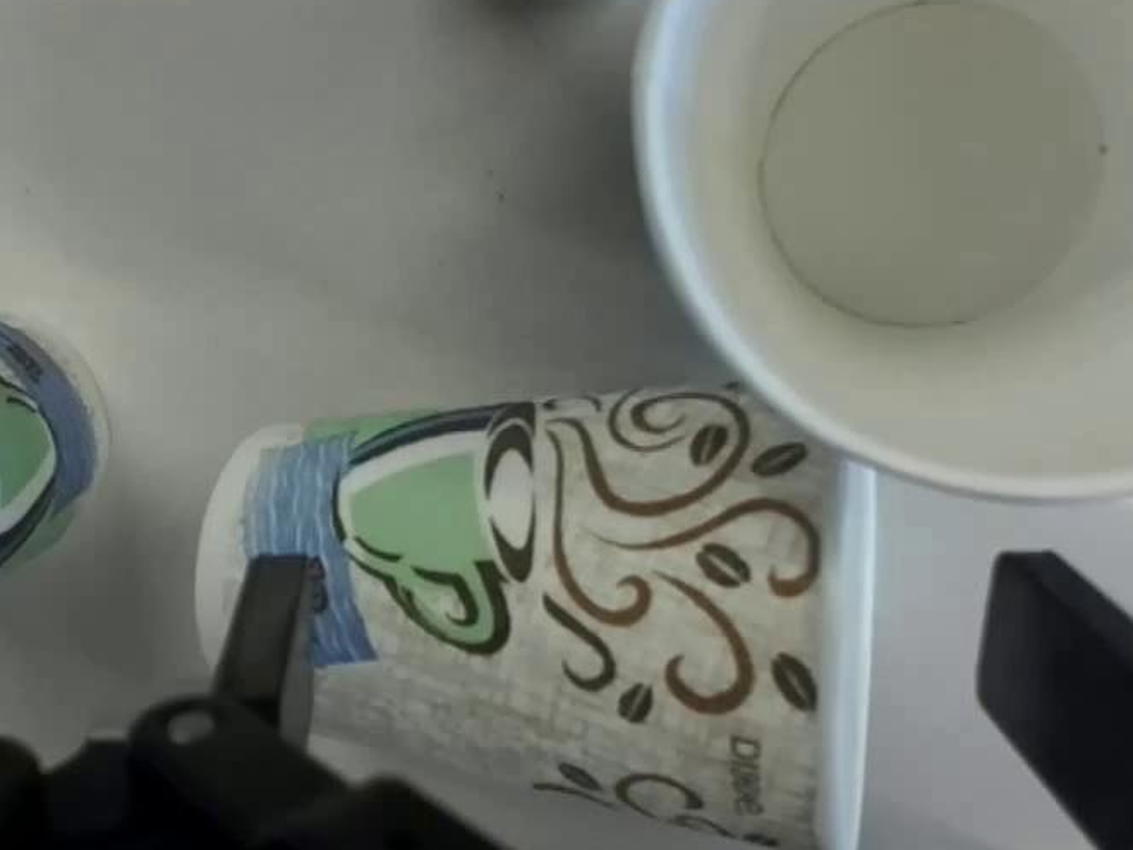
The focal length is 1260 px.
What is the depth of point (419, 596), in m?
0.217
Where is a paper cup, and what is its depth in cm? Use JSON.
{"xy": [589, 631], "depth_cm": 20.3}
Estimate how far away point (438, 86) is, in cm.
26.7
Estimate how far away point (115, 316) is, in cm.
29.6
